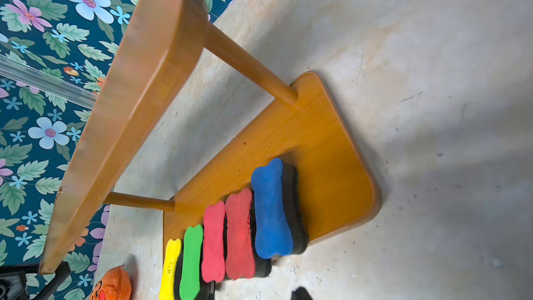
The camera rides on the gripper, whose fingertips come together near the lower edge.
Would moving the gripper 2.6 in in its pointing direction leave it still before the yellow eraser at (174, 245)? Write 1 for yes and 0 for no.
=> 1
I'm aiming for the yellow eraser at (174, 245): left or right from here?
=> Left.
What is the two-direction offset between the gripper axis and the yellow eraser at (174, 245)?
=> Left 3.5 in, down 4.2 in.
